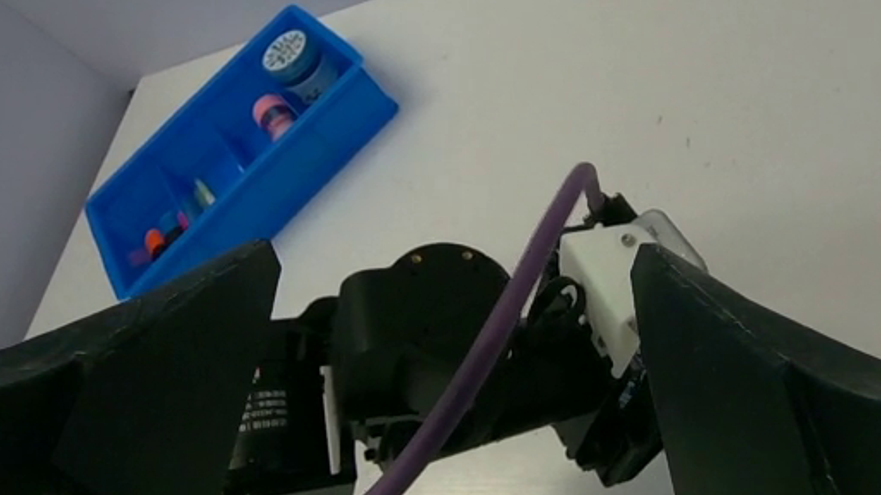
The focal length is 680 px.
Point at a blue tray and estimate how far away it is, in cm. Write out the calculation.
Location: (261, 183)
Edge pixels: (112, 286), (351, 47)
Size in pixels = √((351 − 112)² + (286 − 47)²) = 338 px
Actual size ≈ 34.7 cm
Depth = focal length × actual size / size in pixels = 680 × 34.7 / 338 = 69.8 cm
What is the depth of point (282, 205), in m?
0.72
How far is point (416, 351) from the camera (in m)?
0.24
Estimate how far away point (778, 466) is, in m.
0.08
